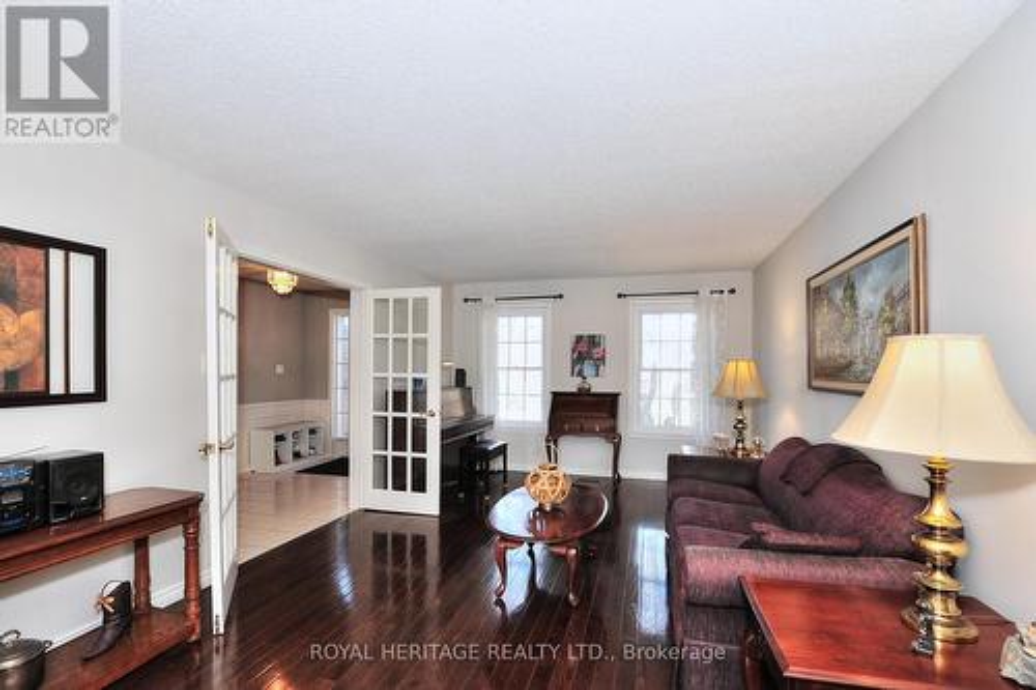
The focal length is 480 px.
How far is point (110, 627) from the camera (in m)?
2.182
